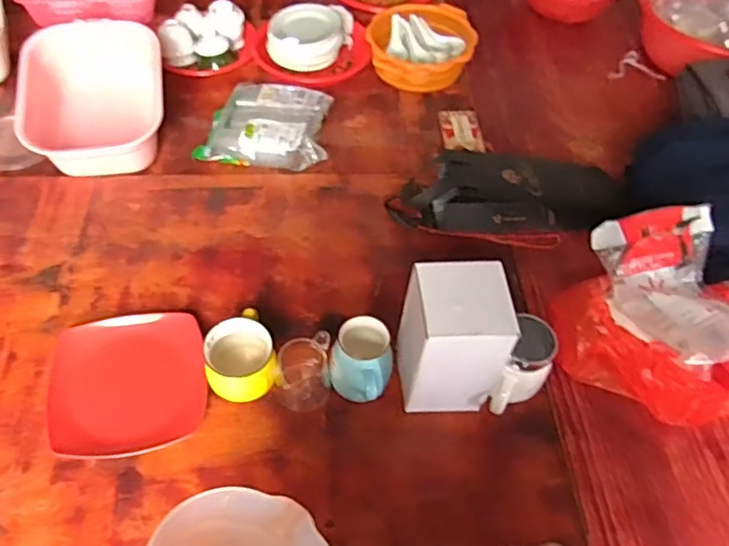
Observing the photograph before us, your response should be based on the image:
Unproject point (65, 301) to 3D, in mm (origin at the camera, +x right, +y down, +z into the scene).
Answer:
(-455, 44, 881)

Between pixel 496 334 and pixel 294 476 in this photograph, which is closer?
pixel 496 334

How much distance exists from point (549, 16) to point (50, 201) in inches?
45.69

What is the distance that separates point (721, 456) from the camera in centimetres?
79.9

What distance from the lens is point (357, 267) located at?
0.957m

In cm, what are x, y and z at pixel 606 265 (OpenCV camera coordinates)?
(35.2, -0.8, 89.2)

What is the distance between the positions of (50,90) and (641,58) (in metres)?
1.190

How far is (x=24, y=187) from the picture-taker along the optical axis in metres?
1.019

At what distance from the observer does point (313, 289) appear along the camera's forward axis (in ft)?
3.012

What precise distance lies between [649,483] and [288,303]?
54.4 cm

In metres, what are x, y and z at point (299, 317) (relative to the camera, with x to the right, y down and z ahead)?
(-0.099, 0.068, 0.883)

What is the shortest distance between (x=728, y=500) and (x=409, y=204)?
61.0 cm

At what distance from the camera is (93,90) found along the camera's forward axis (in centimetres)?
112.8

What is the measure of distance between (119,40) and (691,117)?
1048 mm

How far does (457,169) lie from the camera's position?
3.291ft

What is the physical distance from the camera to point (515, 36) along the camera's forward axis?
1.411 metres

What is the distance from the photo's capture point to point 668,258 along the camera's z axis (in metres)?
0.890

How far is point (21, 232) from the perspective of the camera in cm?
95.8

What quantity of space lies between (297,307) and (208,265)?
6.53 inches

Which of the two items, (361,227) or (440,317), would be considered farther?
(361,227)

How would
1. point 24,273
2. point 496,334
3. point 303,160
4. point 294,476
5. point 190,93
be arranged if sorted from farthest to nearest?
point 190,93 > point 303,160 > point 24,273 > point 294,476 > point 496,334

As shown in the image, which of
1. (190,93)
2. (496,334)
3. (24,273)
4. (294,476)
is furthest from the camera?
(190,93)

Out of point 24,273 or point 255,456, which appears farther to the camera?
point 24,273
